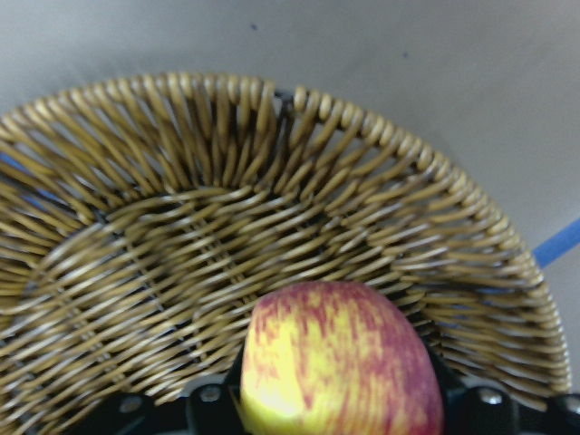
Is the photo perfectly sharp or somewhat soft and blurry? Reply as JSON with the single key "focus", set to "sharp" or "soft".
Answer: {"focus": "soft"}
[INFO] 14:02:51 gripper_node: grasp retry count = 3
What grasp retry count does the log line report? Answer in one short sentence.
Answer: The log line reports a grasp retry count of 3.
How much distance separates the camera from the spot at pixel (x=347, y=368)?
Answer: 11.4 centimetres
Check: the yellow-streaked red apple at (x=335, y=362) nearer than 25 centimetres to camera?
Answer: yes
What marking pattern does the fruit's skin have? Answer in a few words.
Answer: Red streaks over yellow
Estimate, in the real 3D scene, the distance from the spot at pixel (x=372, y=246) to the spot at pixel (x=58, y=108).
Answer: 13.0 centimetres
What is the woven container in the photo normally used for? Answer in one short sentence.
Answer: It is normally used for holding or carrying items such as fruit or bread.
